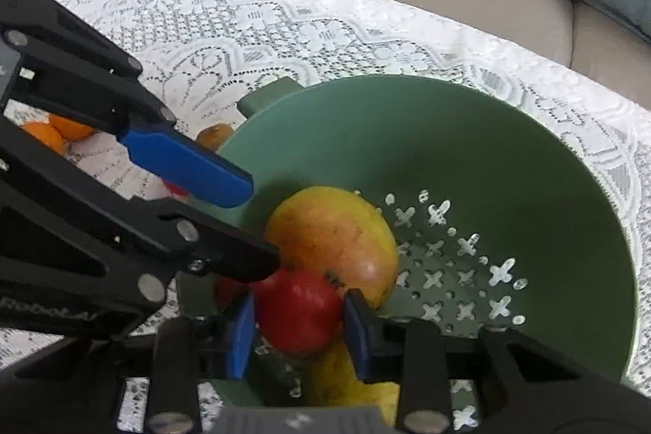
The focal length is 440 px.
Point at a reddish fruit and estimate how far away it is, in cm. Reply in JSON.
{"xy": [300, 311], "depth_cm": 13.8}
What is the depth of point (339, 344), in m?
0.145
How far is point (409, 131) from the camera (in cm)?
23.8
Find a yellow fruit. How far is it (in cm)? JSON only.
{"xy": [329, 232], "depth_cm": 19.3}
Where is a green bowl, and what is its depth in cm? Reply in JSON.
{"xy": [506, 232], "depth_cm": 23.6}
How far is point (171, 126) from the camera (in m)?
0.149
